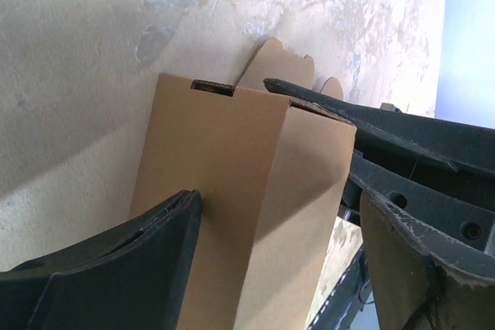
The distance from the camera to the box located at (250, 146) is 13.6 centimetres.
To center on the box located at (250, 146), the arm must translate left.
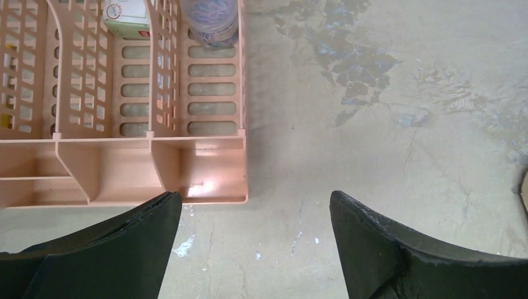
The distance from the camera to the box located at (125, 17) is 29.7 centimetres.
To center on the organiser located at (117, 155), the arm must translate left.
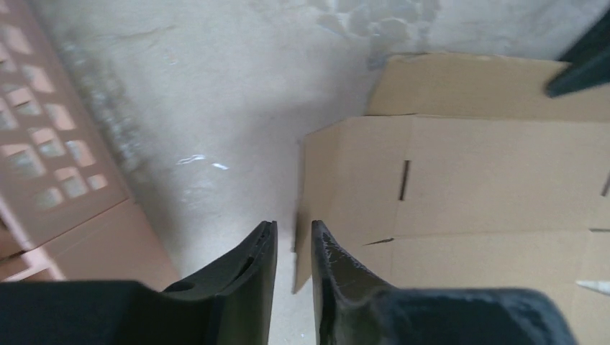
The distance from the camera to the box located at (456, 188) is 22.5 centimetres.
To center on the box located at (456, 188), the arm must translate right.
